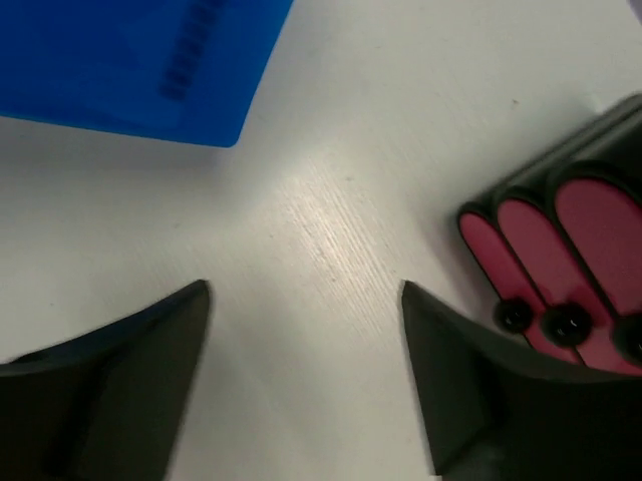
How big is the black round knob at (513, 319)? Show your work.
Real span ≈ 2.8 cm
Opposite edges: (513, 298), (513, 333)
Span in the image = 333 − 298 = 35 px
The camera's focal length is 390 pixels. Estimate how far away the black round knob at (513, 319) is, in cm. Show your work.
Depth = focal length × real span ÷ span in the image = 390 × 2.8 ÷ 35 = 31.2 cm
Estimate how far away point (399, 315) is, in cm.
34.0
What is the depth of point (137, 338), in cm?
9.0
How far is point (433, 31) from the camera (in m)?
0.36
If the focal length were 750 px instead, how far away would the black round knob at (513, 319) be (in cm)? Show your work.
Depth = focal length × real span ÷ span in the image = 750 × 2.8 ÷ 35 = 60.0 cm
